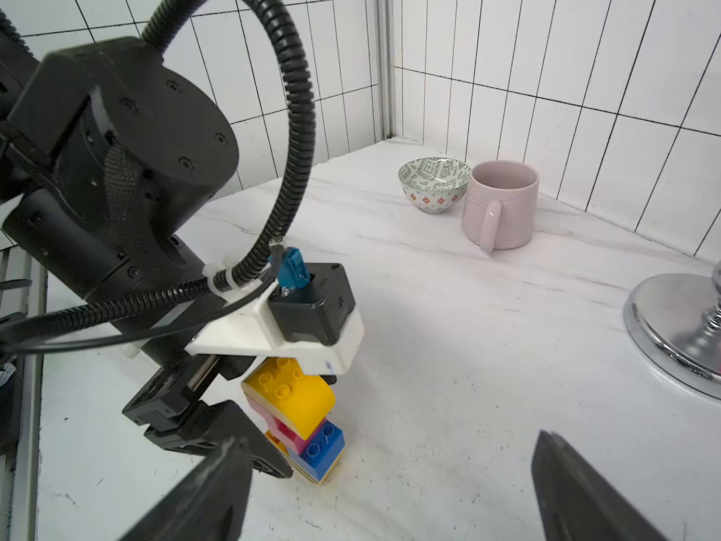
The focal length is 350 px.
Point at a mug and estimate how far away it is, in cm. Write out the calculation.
Position in the image: (501, 198)
Opposite edges: (494, 248), (506, 161)
Size in the image = √((506 - 494)² + (248 - 161)²) = 88 px
Real size ≈ 11.9 cm
Distance from the camera = focal length × real size / size in the image = 350 × 11.9 / 88 = 47.3 cm
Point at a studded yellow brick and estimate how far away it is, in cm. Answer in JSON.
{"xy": [293, 396], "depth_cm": 23.3}
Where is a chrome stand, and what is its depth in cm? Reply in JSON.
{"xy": [709, 329], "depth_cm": 34.4}
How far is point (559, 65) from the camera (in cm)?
52.4
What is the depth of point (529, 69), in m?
0.563
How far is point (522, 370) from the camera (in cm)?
34.8
